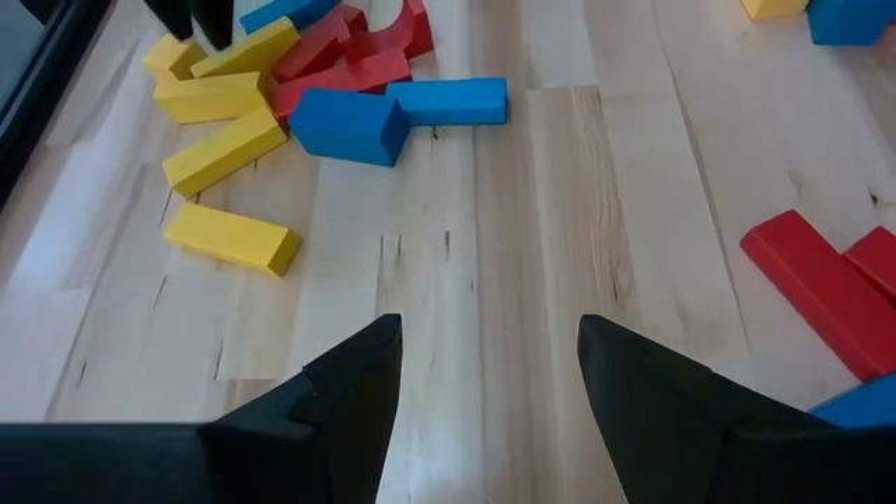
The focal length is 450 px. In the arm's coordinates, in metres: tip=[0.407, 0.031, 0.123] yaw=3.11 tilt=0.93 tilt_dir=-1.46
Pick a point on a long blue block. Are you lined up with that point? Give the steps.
Long blue block: at (440, 102)
Spot straight below the gripper: (524, 429)
Gap right in the image ≈ -0.032 m
Gap up in the image ≈ 0.181 m
Image right, in the arm's axes = (cos(yaw), sin(yaw)) = (cos(3.11), sin(3.11)) = (-1.000, 0.032)
Image up, in the arm's axes = (-sin(yaw), cos(yaw)) = (-0.032, -1.000)
Move = gap right * image right + gap up * image up = -0.032 * (-1.000, 0.032) + 0.181 * (-0.032, -1.000) = (0.026, -0.182) m
Goal = tip + move = (0.407, 0.031) + (0.026, -0.182) = (0.433, -0.151) m
Distance to move = sqrt(0.026^2 + (-0.182)^2) = 0.184 m
Lined up (within 0.02 m)? 0.184 >= 0.02, so no
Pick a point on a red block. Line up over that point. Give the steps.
Red block: at (850, 315)
Spot straight below the gripper: (524, 429)
Gap right in the image ≈ 0.140 m
Gap up in the image ≈ 0.036 m
Image right, in the arm's axes = (cos(yaw), sin(yaw)) = (cos(3.11), sin(3.11)) = (-1.000, 0.032)
Image up, in the arm's axes = (-sin(yaw), cos(yaw)) = (-0.032, -1.000)
Move = gap right * image right + gap up * image up = 0.140 * (-1.000, 0.032) + 0.036 * (-0.032, -1.000) = (-0.141, -0.032) m
Goal = tip + move = (0.407, 0.031) + (-0.141, -0.032) = (0.266, -0.001) m
Distance to move = sqrt((-0.141)^2 + (-0.032)^2) = 0.145 m
Lined up before the move (within 0.02 m)? 0.145 >= 0.02, so no
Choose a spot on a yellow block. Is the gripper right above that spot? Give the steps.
Yellow block: at (213, 158)
Spot straight below the gripper: (524, 429)
Gap right in the image ≈ -0.174 m
Gap up in the image ≈ 0.158 m
Image right, in the arm's axes = (cos(yaw), sin(yaw)) = (cos(3.11), sin(3.11)) = (-1.000, 0.032)
Image up, in the arm's axes = (-sin(yaw), cos(yaw)) = (-0.032, -1.000)
Move = gap right * image right + gap up * image up = -0.174 * (-1.000, 0.032) + 0.158 * (-0.032, -1.000) = (0.169, -0.164) m
Goal = tip + move = (0.407, 0.031) + (0.169, -0.164) = (0.576, -0.133) m
Distance to move = sqrt(0.169^2 + (-0.164)^2) = 0.235 m
Lined up (within 0.02 m)? 0.235 >= 0.02, so no
